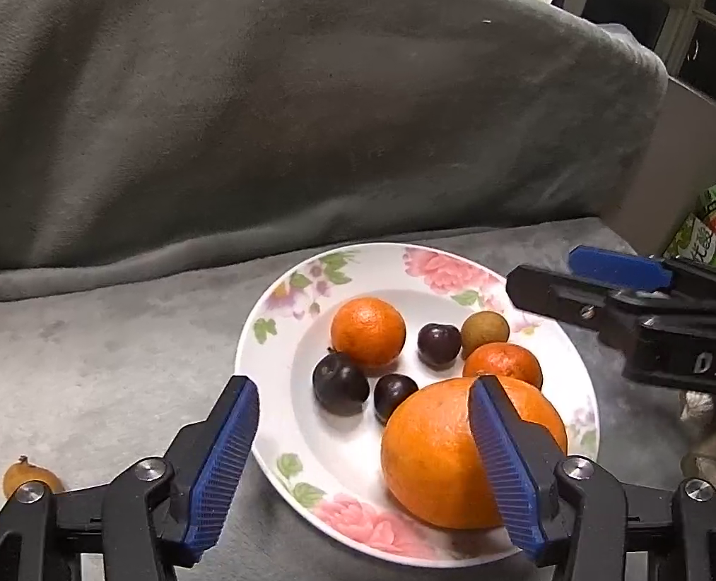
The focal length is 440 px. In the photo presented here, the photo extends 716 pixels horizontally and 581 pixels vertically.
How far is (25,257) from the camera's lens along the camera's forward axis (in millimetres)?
209

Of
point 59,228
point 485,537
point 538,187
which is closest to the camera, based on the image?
point 485,537

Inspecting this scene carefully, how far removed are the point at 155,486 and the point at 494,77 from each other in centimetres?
28.8

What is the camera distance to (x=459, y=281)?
253 mm

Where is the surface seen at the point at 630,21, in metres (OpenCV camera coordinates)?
(1.042, -1.018, 1.182)

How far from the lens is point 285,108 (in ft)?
0.694

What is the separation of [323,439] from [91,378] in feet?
0.382

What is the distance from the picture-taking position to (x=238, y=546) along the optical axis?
0.146 m

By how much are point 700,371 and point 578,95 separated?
0.275m

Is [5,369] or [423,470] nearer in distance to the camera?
[423,470]

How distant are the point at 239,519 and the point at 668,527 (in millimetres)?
152

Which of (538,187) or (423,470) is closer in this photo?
(423,470)

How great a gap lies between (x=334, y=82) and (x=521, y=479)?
207mm

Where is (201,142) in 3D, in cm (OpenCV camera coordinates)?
(-8.0, -7.5, 20.3)

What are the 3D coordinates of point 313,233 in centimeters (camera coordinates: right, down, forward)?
(-3.0, -3.8, 29.0)

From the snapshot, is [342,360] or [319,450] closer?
[319,450]

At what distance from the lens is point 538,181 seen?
345 millimetres

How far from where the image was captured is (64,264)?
22.2cm

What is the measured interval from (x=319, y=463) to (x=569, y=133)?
0.321 metres

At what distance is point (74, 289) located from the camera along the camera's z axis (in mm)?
219

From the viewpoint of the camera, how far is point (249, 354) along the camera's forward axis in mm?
182

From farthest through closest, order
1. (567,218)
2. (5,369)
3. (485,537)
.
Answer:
(567,218)
(5,369)
(485,537)

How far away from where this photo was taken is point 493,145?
30.0cm
